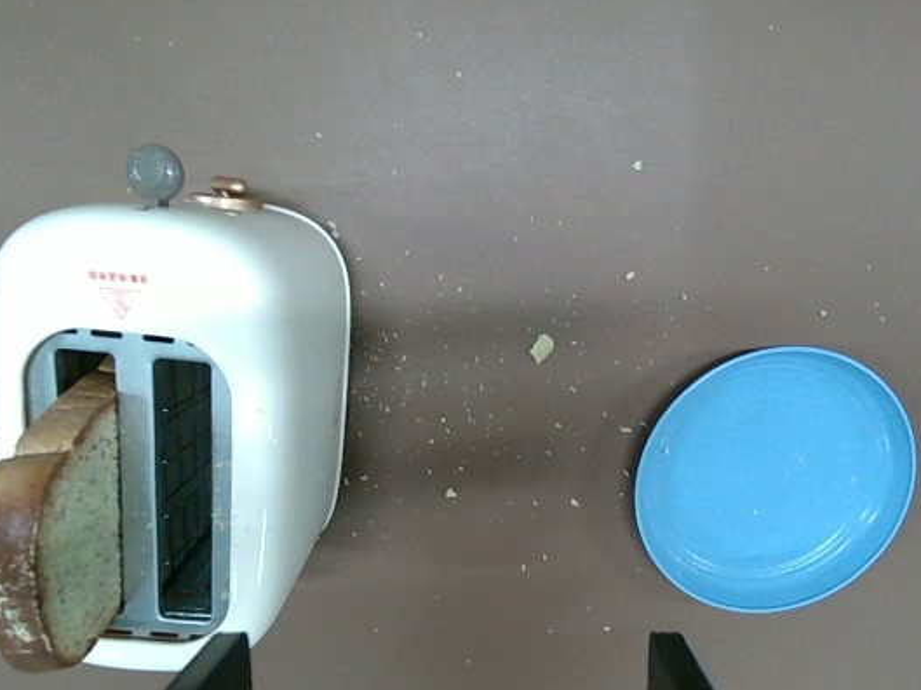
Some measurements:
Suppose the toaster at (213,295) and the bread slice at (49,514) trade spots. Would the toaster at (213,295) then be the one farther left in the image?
Yes.
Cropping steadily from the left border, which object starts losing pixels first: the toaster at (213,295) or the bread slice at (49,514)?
The bread slice.
